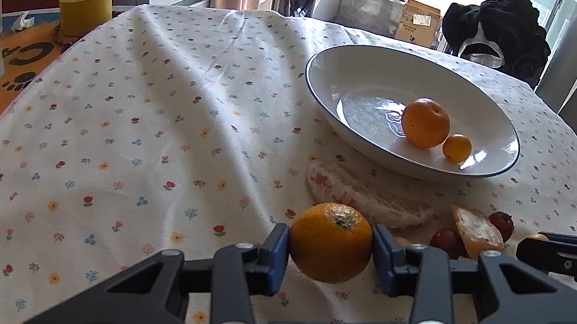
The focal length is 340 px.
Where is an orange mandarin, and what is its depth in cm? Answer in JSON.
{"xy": [331, 243], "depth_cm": 13.2}
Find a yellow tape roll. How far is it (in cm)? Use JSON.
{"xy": [85, 9], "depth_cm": 32.1}
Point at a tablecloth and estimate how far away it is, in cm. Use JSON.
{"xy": [131, 130], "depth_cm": 22.6}
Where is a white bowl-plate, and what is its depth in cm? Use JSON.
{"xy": [373, 66], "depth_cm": 35.4}
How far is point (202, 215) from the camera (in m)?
0.190
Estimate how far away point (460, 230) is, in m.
0.178
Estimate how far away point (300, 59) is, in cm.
36.6
